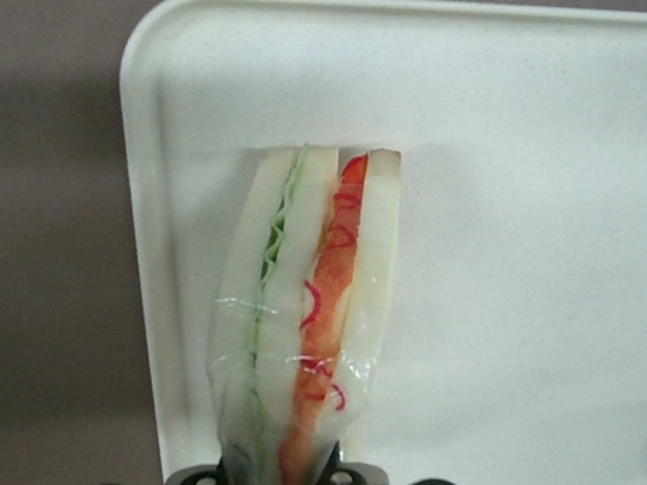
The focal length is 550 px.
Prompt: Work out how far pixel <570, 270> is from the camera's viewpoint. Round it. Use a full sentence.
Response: From the viewpoint of this photo, pixel <570, 270> is 9 inches away.

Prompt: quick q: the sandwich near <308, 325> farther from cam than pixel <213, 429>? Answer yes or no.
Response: No.

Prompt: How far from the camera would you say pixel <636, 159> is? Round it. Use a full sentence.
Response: The camera depth at pixel <636, 159> is 9 inches.

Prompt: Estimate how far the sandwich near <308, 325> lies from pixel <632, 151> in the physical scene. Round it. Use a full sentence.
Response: Pixel <632, 151> and the sandwich near <308, 325> are 7 inches apart.

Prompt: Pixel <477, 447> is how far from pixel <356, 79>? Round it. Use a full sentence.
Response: The 3D distance between pixel <356, 79> and pixel <477, 447> comes to 7 inches.

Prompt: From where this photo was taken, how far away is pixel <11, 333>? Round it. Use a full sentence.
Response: The distance between the lens and pixel <11, 333> is 10 inches.

